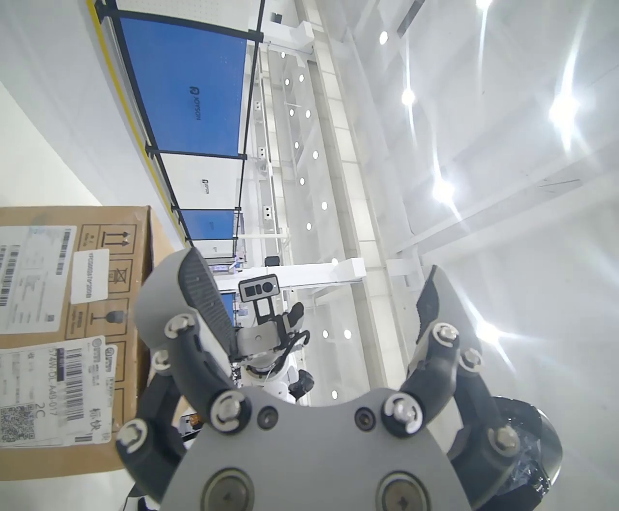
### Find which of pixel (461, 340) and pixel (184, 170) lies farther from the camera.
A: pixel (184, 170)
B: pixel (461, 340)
A

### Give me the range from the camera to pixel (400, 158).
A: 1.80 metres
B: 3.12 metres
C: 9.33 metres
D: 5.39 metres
D

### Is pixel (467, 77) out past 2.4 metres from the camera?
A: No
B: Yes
B

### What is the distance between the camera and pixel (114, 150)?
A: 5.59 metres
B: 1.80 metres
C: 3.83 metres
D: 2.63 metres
B

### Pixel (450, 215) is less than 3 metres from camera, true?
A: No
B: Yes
A

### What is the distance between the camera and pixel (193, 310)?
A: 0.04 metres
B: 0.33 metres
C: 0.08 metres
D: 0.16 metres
C

